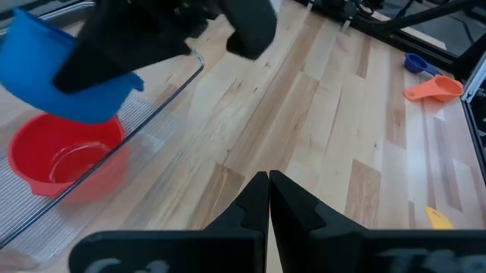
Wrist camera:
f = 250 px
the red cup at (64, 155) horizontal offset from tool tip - 20 centimetres to the left
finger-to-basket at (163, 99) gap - 27 centimetres
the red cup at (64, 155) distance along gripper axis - 14 centimetres
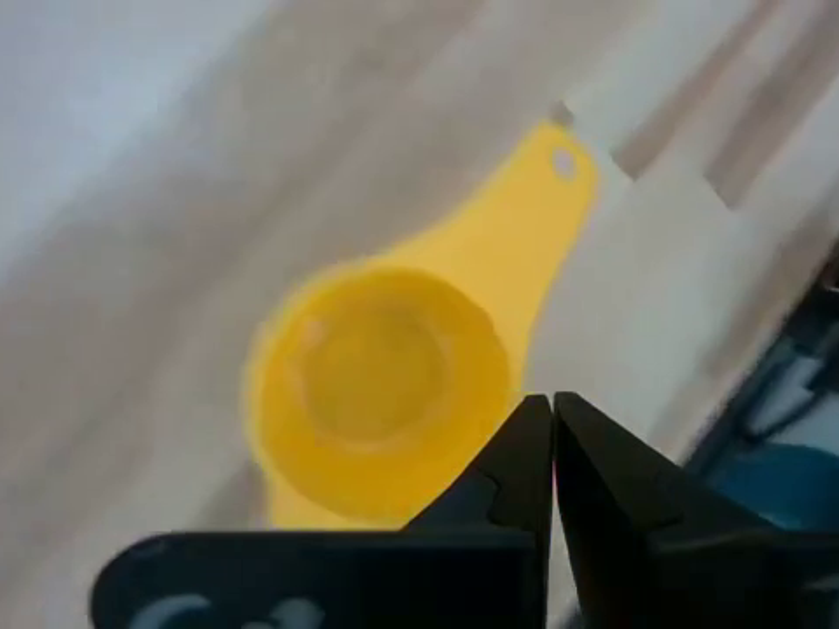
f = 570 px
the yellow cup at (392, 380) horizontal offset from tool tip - 5 centimetres to the left
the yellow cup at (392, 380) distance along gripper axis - 8 centimetres
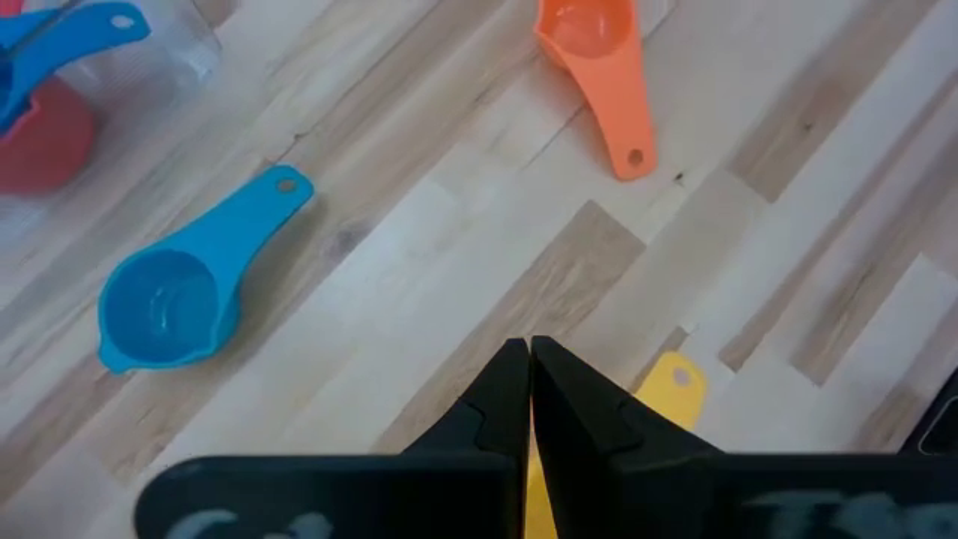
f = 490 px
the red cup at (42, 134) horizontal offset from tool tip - 26 centimetres to the left
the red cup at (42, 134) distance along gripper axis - 18 centimetres
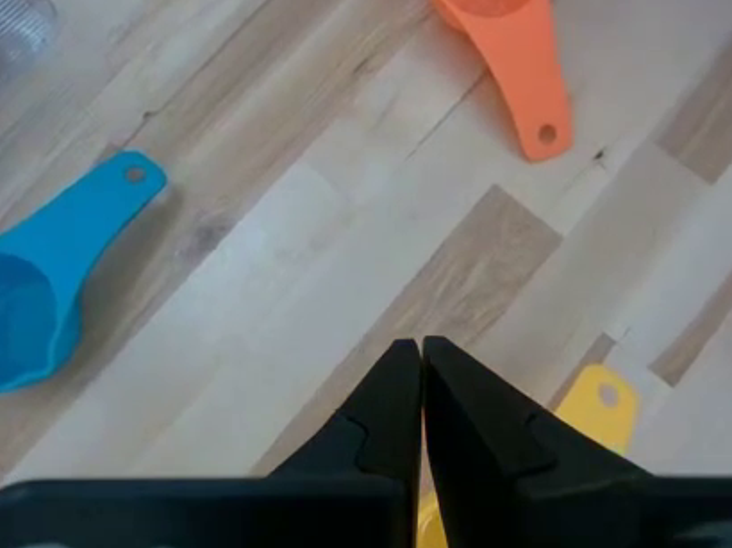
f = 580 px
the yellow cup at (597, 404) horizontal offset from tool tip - 9 centimetres to the right
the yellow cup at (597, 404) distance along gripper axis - 12 centimetres
